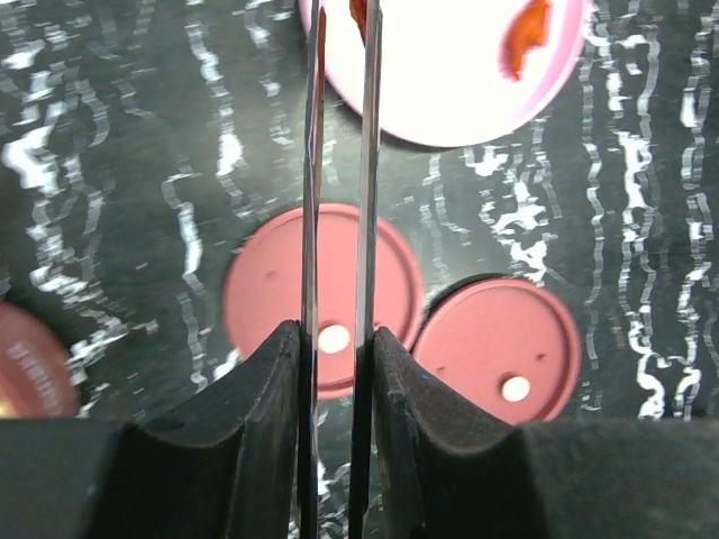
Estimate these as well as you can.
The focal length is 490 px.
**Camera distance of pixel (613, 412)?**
About 44.5 centimeters from the camera.

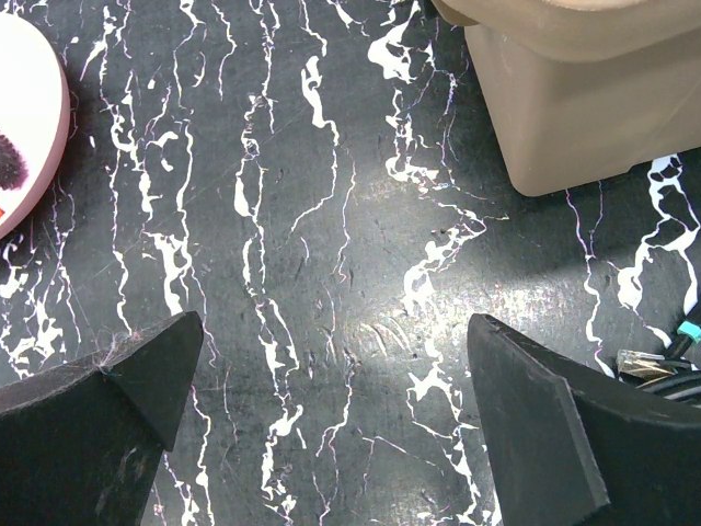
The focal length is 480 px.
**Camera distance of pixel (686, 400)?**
About 19.4 centimeters from the camera.

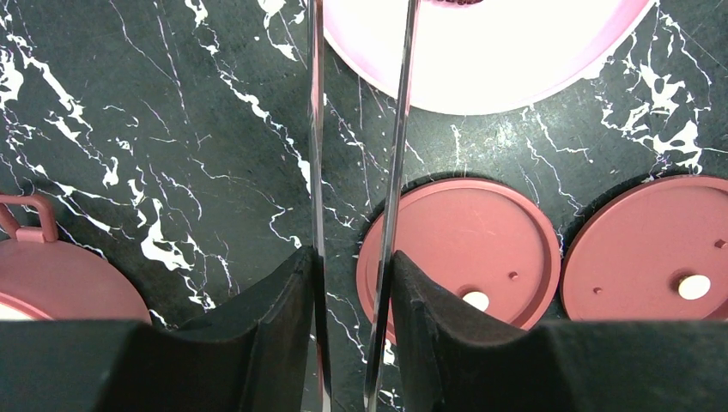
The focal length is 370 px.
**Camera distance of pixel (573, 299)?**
About 28.3 centimeters from the camera.

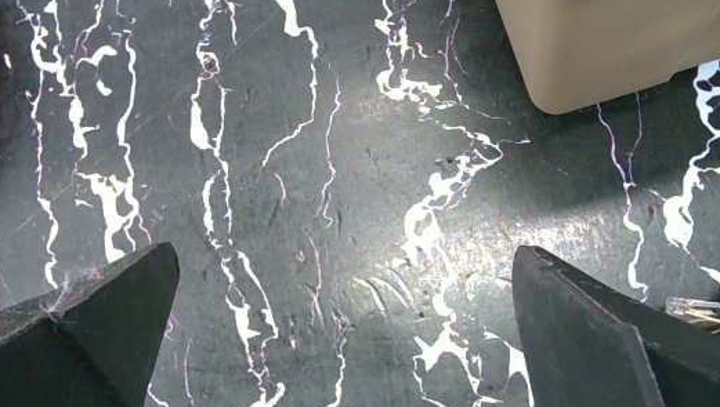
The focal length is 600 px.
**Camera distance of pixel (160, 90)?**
About 31.4 centimeters from the camera.

